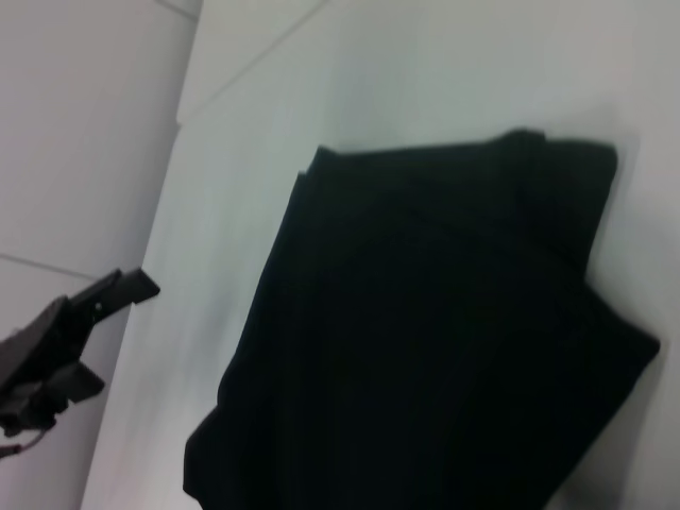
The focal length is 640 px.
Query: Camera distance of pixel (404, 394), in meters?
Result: It's about 0.301 meters away.
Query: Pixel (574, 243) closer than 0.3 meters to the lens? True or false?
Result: True.
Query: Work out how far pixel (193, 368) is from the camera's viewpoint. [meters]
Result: It's roughly 0.560 meters from the lens.
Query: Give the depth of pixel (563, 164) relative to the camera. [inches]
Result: Estimated at 10.7 inches.
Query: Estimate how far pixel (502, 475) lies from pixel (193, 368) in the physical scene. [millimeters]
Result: Close to 366 millimeters.
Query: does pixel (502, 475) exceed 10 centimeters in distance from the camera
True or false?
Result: True.
